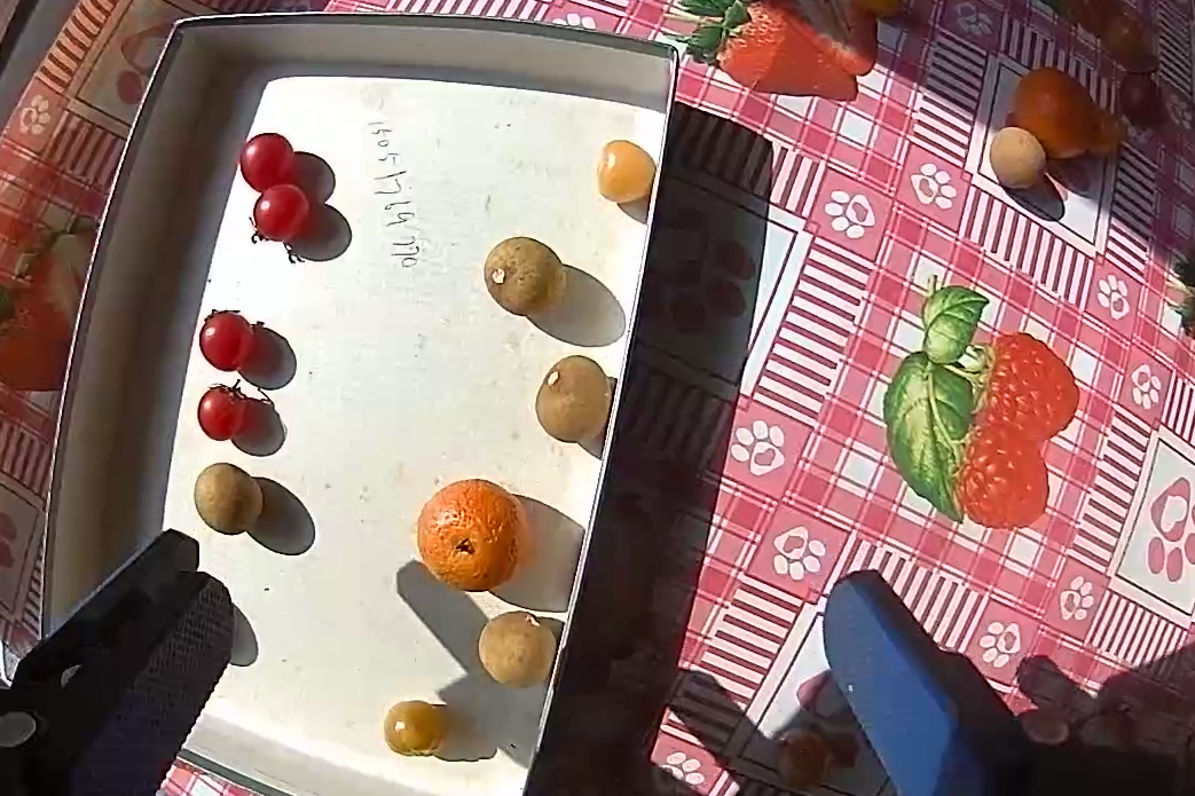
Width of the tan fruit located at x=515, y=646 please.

2.5 cm.

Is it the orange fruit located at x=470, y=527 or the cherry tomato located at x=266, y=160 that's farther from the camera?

The cherry tomato.

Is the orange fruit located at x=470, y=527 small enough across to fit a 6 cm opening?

Yep.

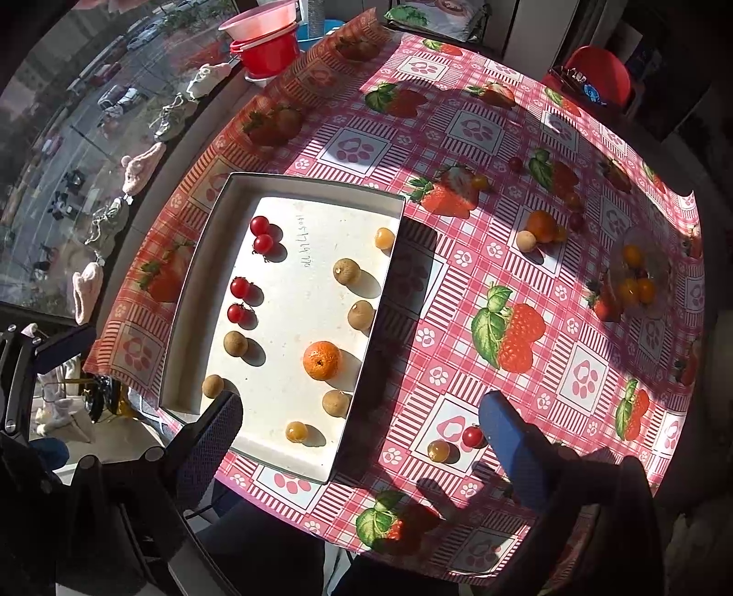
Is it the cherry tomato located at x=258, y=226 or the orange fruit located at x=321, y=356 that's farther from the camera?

The cherry tomato.

